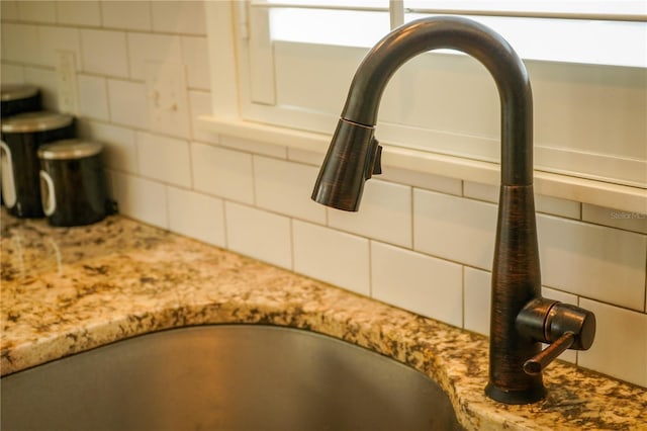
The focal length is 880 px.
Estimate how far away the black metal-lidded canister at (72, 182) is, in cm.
178.0
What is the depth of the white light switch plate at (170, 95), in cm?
166.0
